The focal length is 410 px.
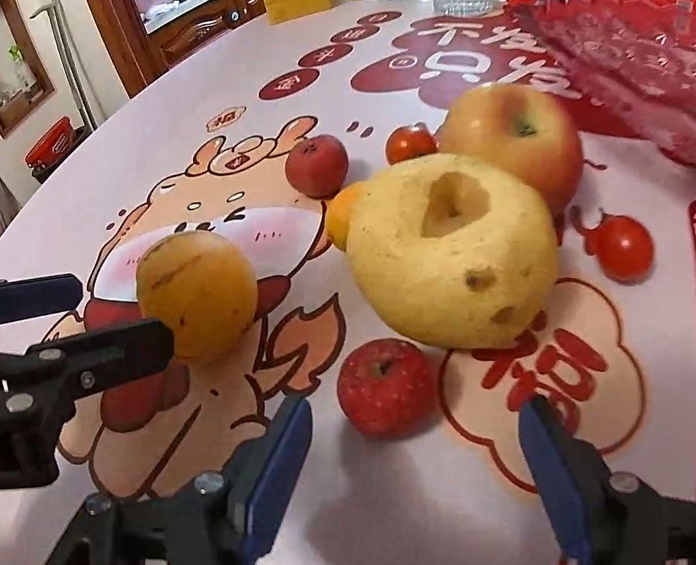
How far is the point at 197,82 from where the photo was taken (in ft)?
1.42

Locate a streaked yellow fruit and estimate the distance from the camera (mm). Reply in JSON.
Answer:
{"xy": [196, 294], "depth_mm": 141}

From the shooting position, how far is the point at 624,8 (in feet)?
0.76

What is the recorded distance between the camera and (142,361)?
0.392ft

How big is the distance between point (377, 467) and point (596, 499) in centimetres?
8.2

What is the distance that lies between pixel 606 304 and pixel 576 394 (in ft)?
0.15

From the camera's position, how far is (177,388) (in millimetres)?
170

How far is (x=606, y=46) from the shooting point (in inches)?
9.47

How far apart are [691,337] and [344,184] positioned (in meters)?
0.19

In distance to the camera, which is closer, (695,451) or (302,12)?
(695,451)

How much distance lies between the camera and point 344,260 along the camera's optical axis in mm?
191

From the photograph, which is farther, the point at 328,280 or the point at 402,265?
the point at 328,280

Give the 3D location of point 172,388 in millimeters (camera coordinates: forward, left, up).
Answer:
(171, 83, -47)

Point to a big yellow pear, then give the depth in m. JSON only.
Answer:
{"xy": [454, 251], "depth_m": 0.111}

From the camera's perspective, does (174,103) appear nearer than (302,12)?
Yes

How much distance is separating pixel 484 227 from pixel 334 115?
0.688 feet

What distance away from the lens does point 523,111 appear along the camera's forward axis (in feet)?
0.49

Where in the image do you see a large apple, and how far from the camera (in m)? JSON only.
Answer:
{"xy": [513, 142], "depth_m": 0.144}

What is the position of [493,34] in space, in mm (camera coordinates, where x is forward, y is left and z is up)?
(348, -140, 264)

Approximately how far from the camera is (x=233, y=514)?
2.71 inches
